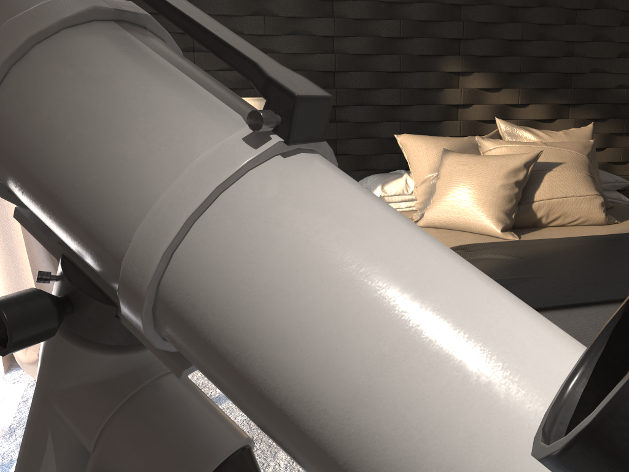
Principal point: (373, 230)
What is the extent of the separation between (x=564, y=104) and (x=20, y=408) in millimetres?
3460

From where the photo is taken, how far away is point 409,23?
3.25 meters

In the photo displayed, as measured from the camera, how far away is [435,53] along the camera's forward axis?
10.9 feet

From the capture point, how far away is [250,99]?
8.17ft

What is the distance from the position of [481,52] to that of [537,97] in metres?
0.50

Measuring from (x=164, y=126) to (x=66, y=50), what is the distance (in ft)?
0.19

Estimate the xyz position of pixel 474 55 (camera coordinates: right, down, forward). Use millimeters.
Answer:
(634, -1104, 3398)

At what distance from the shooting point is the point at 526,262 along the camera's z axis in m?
2.00

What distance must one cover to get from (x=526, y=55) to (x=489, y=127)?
1.68 feet

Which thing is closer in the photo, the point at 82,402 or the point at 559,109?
the point at 82,402

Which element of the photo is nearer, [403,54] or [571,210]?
[571,210]

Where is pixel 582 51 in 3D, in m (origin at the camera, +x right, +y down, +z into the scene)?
(1.38, -1.18, 3.57)

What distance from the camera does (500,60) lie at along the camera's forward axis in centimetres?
345

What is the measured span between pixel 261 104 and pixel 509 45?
5.80 feet

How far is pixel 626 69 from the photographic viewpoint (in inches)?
143

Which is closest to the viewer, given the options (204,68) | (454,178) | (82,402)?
(82,402)

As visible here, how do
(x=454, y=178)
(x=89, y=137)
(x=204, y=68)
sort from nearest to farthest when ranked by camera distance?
1. (x=89, y=137)
2. (x=454, y=178)
3. (x=204, y=68)

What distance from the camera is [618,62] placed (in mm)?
3619

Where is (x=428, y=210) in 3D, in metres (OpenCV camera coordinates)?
(0.26, -0.10, 2.58)

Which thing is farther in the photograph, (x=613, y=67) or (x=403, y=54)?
(x=613, y=67)

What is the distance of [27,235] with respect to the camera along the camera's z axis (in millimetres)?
2423

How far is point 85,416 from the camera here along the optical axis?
263mm

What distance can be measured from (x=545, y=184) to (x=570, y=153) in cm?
26
